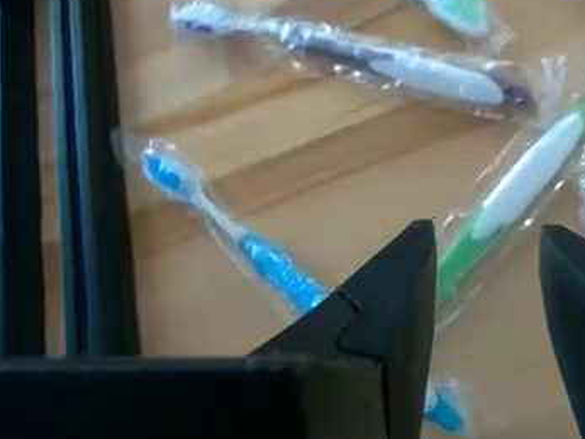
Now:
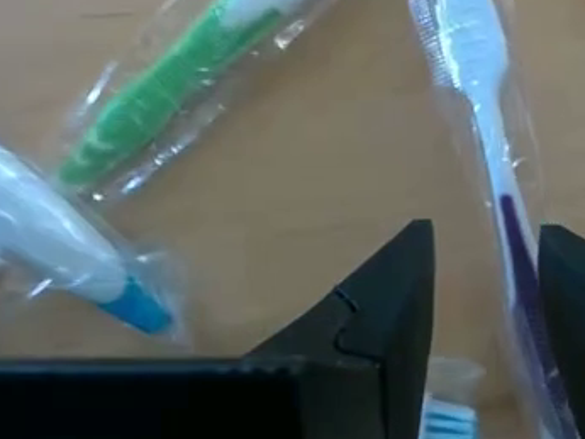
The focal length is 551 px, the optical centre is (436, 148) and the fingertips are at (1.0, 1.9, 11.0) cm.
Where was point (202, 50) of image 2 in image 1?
[462, 254]
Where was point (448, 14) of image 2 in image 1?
out of view
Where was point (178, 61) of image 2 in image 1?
[449, 263]
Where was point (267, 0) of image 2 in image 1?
[496, 220]
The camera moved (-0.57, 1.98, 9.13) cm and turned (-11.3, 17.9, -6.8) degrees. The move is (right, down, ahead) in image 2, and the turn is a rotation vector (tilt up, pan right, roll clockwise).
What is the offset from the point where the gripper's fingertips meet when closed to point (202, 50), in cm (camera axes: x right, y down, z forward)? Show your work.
In image 1: (462, 254)
Lens distortion: small
With the camera's turn undone = (462, 254) rotated by (11.3, -17.9, 6.8) degrees = (281, 137)
Parallax in y = 137 − 50 = 87 px
Pixels from centre = 137 − 148 = -11 px
Depth = (focal length × move down − pixels from centre × move ahead) / parallax = (551 × 1.98 − (-11) × 9.13) / 87 = (1090.98 − (-100.43)) / 87 = 1191.41 / 87 = 13.7 cm
Right of the camera = (x − centre x) × depth / focal length = (202 − 436) × 13.7 / 551 = -5.8 cm
Down from the camera = (y − centre y) × depth / focal length = (50 − 148) × 13.7 / 551 = -2.4 cm
From the fingertips = (right, down, depth) − fingertips = (-5.8, -2.4, 13.7) − (1.0, 1.9, 11.0) = (-6.8, -4.3, 2.7) cm
Between the fingers? no
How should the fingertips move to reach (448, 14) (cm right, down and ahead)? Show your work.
In image 1: out of view, so can't triangulate
Depth ≈ 13.5 cm
Right of the camera = (x − centre x) × depth / focal length = (448 − 436) × 13.5 / 551 = 0.3 cm
Down from the camera = (y − centre y) × depth / focal length = (14 − 148) × 13.5 / 551 = -3.3 cm
From the fingertips = (right, down, depth) − fingertips = (0.3, -3.3, 13.5) − (1.0, 1.9, 11.0) = (-0.7, -5.2, 2.5) cm
Between the fingers? no
